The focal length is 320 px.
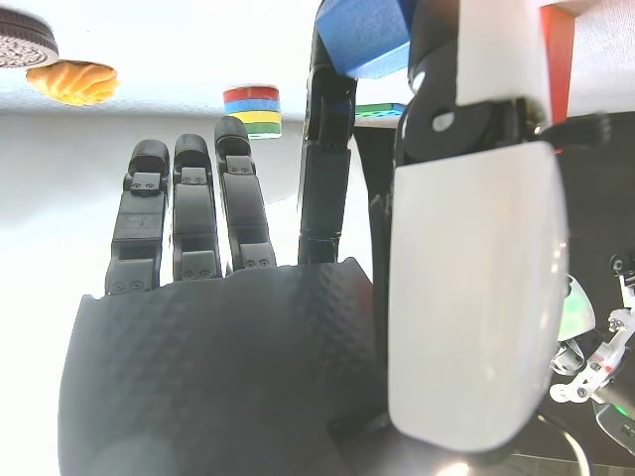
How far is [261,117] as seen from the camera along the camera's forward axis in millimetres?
308

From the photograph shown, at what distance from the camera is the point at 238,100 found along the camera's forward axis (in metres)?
0.305

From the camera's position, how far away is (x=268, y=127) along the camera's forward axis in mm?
313
